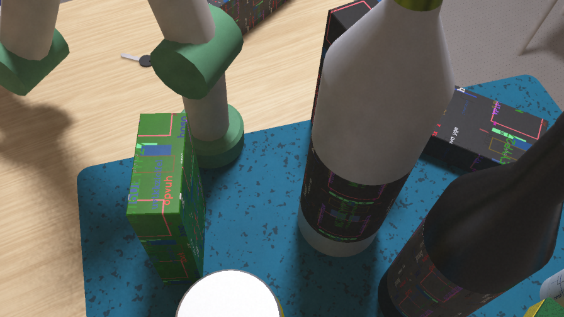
1. Pixel (455, 224) nearer to the lens than the key at (141, 60)?
a. No b. Yes
b
2. From the camera's point of view, which is nearer: pixel (425, 16) or pixel (434, 231)?
a. pixel (434, 231) b. pixel (425, 16)
b
3. Which is closer to the camera if you compare pixel (24, 50) and the box at (168, 197)?
a. the box at (168, 197) b. pixel (24, 50)
a
4. How far are the box at (168, 197) and pixel (318, 99) from each other?
a. 8.5 in b. 5.0 in c. 14.4 in
b
5. Is pixel (318, 99) further away from the camera than pixel (493, 275)?
a. No b. Yes
b
6. What is the depth value of pixel (128, 178)?
a. 20.5 in b. 9.5 in
a
